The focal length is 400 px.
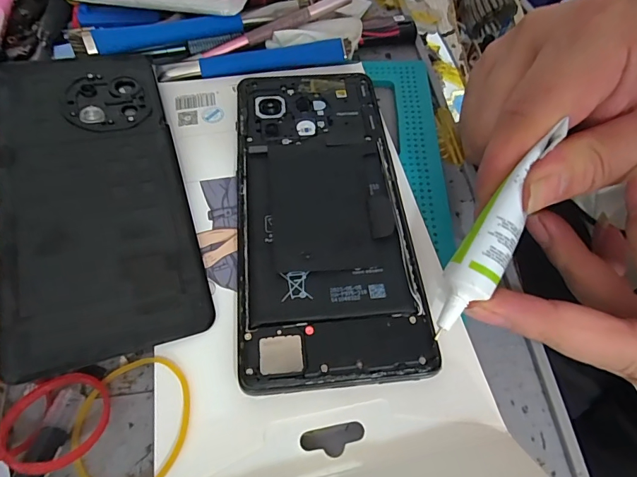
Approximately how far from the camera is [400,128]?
214 millimetres

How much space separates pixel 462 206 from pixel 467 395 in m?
0.090

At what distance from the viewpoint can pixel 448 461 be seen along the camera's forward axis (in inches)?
5.10

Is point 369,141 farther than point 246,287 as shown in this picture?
Yes

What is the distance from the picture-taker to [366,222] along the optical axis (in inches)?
6.69

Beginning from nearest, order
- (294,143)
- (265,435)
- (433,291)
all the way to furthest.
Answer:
1. (265,435)
2. (433,291)
3. (294,143)

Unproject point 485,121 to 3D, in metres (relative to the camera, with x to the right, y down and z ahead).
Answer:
(0.068, -0.048, 0.161)

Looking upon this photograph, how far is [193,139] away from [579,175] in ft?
0.565

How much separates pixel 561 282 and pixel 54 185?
22.4 cm

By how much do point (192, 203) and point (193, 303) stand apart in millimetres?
50

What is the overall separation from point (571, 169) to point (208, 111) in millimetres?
171

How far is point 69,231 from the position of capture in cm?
16.3

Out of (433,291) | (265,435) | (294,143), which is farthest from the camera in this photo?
(294,143)

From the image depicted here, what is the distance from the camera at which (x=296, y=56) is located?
23.2cm

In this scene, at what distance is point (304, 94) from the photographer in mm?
211

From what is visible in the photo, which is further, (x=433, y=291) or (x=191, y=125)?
(x=191, y=125)

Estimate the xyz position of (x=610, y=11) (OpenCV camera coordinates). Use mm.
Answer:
(101, -79, 138)

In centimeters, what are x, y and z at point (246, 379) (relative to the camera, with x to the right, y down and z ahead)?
(-2.5, 5.0, 13.9)

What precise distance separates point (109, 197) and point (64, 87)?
0.229 ft

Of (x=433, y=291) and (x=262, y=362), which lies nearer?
(x=262, y=362)

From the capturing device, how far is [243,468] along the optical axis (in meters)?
0.132

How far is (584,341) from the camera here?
138 millimetres

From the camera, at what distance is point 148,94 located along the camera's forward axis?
0.673ft
